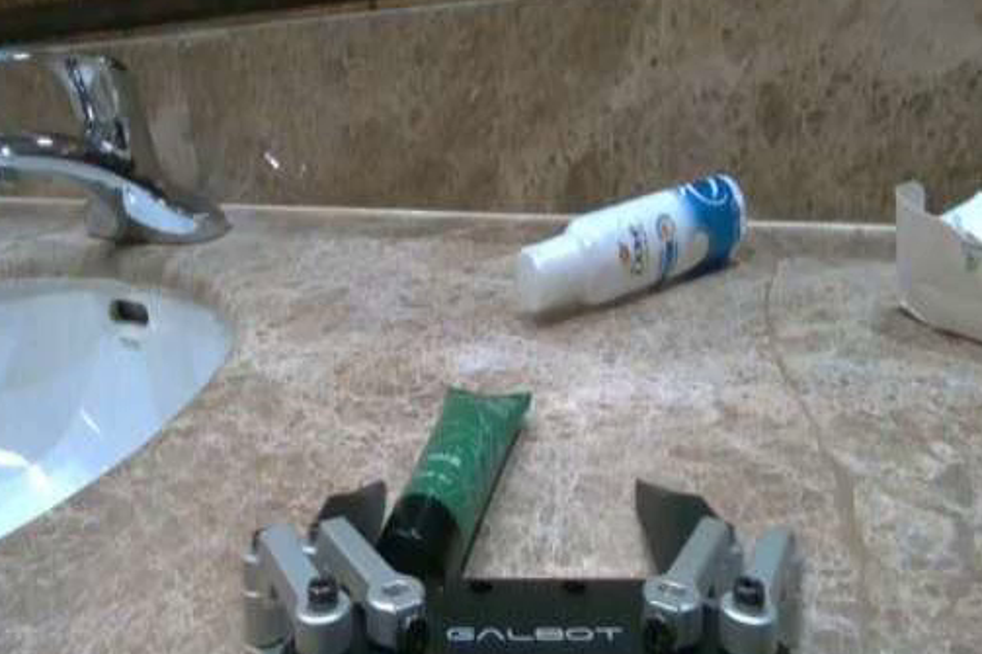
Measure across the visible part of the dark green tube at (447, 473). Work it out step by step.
Physical span: about 2.8 cm
Edges: (419, 461), (492, 493)
Apparent span = sqrt((492 - 419)^2 + (493 - 461)^2) = 80 px
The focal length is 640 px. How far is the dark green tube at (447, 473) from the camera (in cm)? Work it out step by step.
Distance from the camera = focal length * physical span / apparent span = 640 * 2.8 / 80 = 22.4 cm
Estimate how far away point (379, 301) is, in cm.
39.1
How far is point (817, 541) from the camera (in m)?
0.203
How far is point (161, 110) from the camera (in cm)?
60.8
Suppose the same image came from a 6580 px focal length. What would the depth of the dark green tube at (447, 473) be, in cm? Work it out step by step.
Distance from the camera = focal length * physical span / apparent span = 6580 * 2.8 / 80 = 230.3 cm
